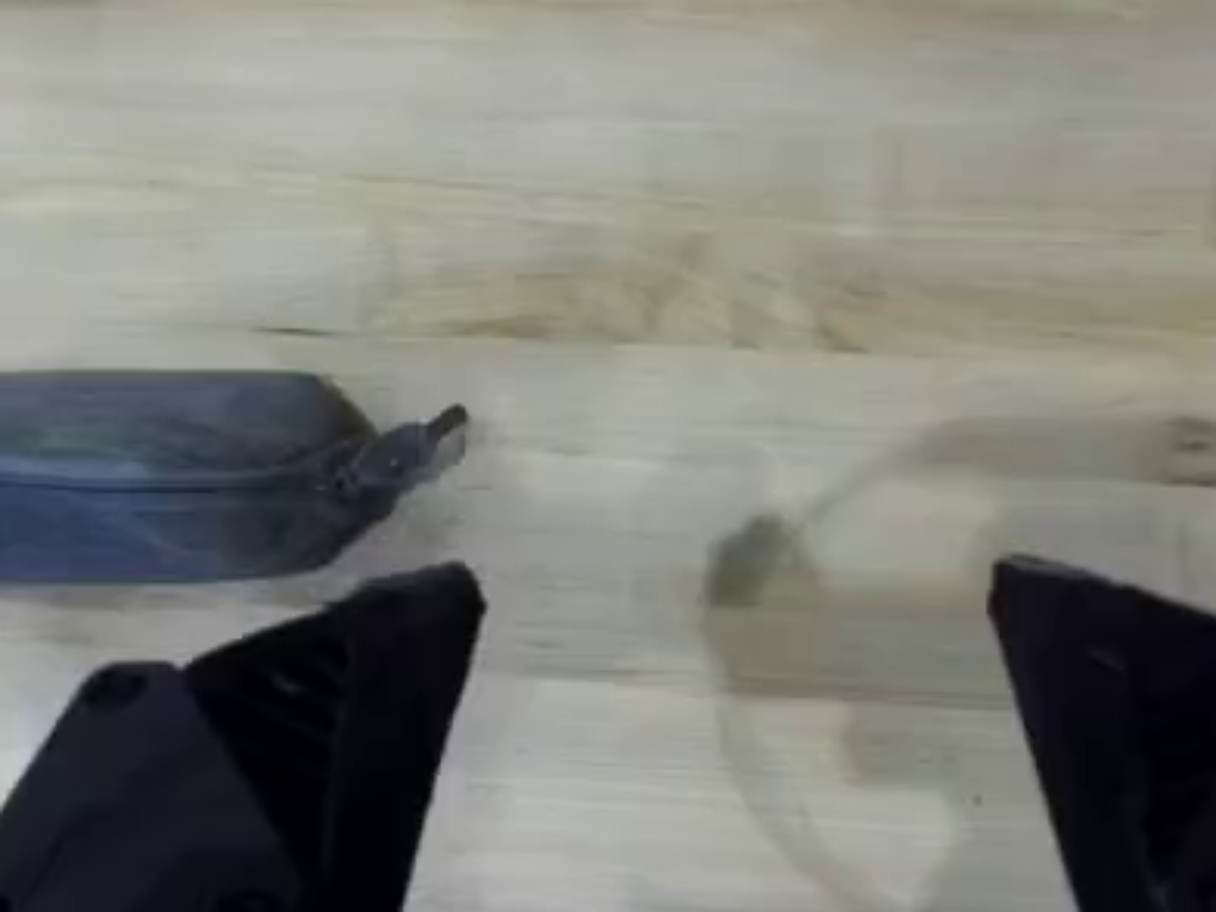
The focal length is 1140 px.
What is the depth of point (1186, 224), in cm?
43.3
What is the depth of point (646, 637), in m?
0.45
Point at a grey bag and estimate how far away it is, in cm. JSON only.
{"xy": [41, 479], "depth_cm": 37.4}
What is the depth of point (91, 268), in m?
0.47
